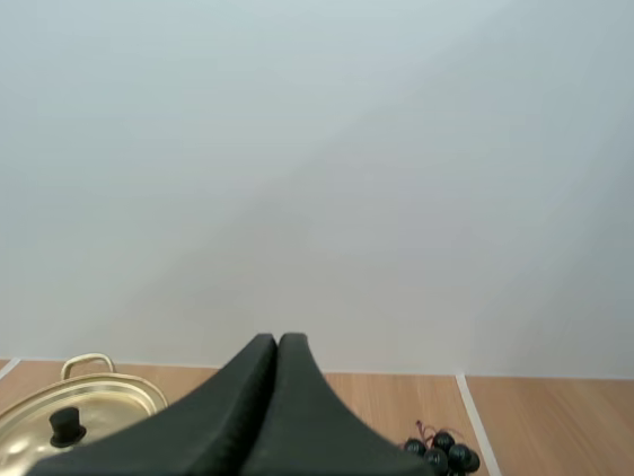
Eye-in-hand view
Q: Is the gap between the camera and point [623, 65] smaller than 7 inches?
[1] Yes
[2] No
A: 2
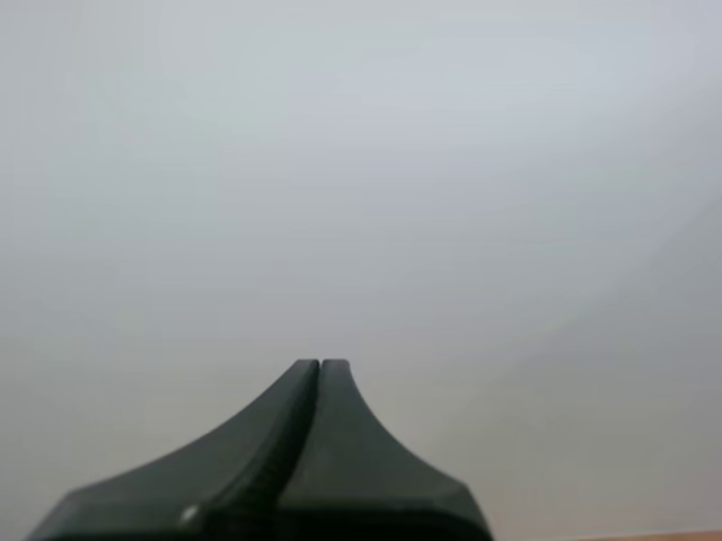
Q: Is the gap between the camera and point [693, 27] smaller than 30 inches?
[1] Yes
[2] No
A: 1
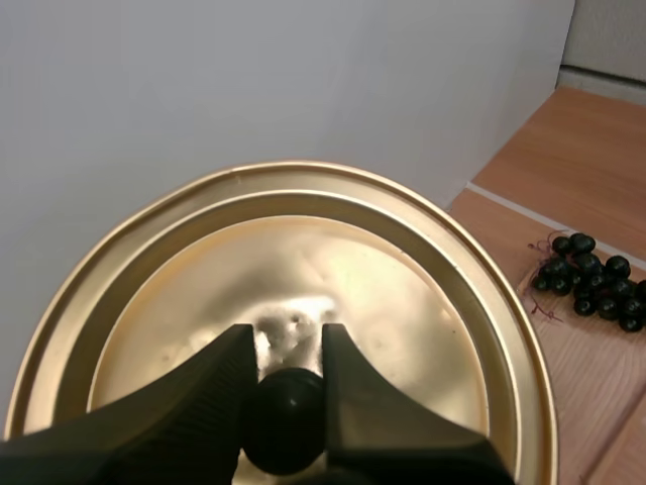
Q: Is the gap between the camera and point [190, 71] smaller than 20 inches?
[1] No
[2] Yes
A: 2
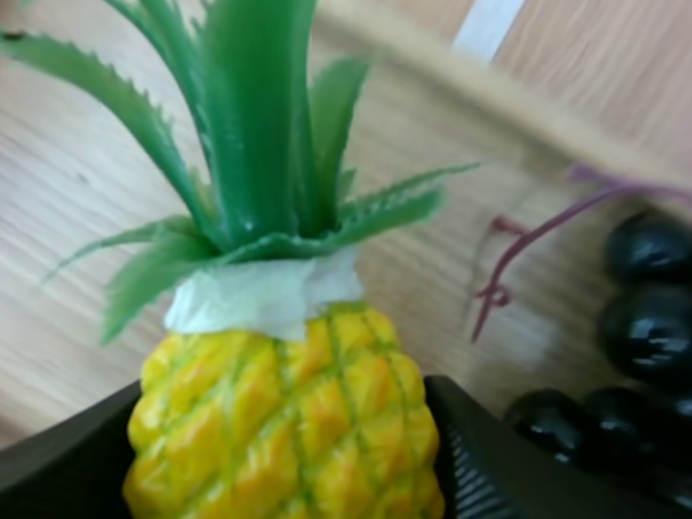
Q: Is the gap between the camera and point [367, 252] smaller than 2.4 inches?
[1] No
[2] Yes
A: 1
